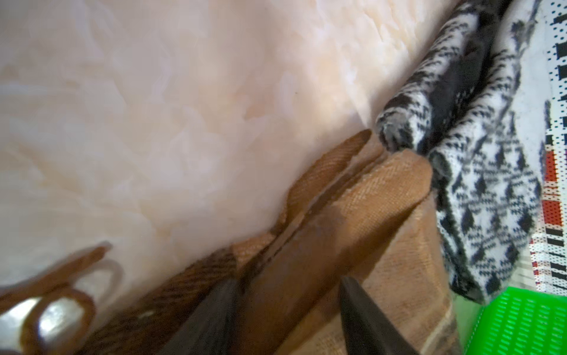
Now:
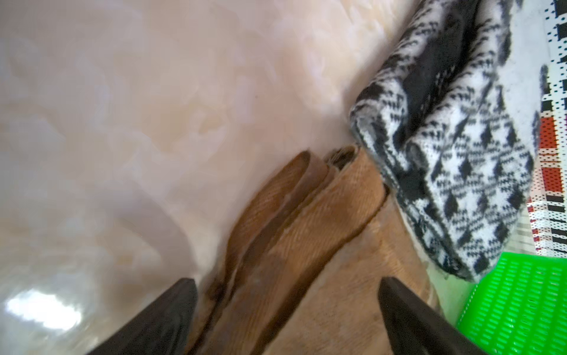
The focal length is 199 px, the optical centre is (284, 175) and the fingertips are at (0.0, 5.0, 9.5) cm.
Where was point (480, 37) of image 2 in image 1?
[498, 64]
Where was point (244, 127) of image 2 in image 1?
[284, 119]
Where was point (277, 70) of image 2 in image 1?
[316, 71]
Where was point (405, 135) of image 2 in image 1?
[427, 146]
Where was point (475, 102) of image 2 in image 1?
[494, 122]
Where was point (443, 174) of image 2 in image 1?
[462, 188]
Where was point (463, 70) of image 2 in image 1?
[482, 91]
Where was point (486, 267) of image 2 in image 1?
[497, 288]
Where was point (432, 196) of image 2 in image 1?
[451, 207]
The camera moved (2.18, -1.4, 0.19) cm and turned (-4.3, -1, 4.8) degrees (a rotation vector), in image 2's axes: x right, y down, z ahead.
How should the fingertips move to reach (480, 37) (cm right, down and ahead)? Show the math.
Match in image 1: (498, 64)
Lens distortion: small
Corrected for the turn = (498, 64) rotated by (4.3, 1, -4.8) degrees = (505, 22)
Parallax in x = 505 − 480 = 25 px
Pixels from centre = 505 − 284 = 221 px
Depth = (focal length × move right − pixels from centre × move ahead) / parallax = (199 × 2.18 − 221 × 0.19) / 25 = (433.82 − 41.99) / 25 = 391.83 / 25 = 15.7 cm
Right of the camera ≈ 15.6 cm
Down from the camera ≈ -10.3 cm
From the fingertips = (right, down, depth) − fingertips = (15.6, -10.3, 15.7) − (0.0, 5.0, 9.5) = (15.6, -15.3, 6.2) cm
Between the fingers? no
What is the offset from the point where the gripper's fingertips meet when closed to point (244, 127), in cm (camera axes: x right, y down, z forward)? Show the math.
Match in image 1: (284, 119)
Lens distortion: small
Corrected for the turn = (284, 119) rotated by (4.3, 1, -4.8) degrees = (282, 103)
Parallax in x = 282 − 244 = 38 px
Pixels from centre = 282 − 284 = -2 px
Depth = (focal length × move right − pixels from centre × move ahead) / parallax = (199 × 2.18 − (-2) × 0.19) / 38 = (433.82 − (-0.38)) / 38 = 434.2 / 38 = 11.4 cm
Right of the camera = (x − centre x) × depth / focal length = (244 − 284) × 11.4 / 199 = -2.3 cm
Down from the camera = (y − centre y) × depth / focal length = (127 − 175) × 11.4 / 199 = -2.7 cm
From the fingertips = (right, down, depth) − fingertips = (-2.3, -2.7, 11.4) − (0.0, 5.0, 9.5) = (-2.3, -7.7, 1.9) cm
Between the fingers? no
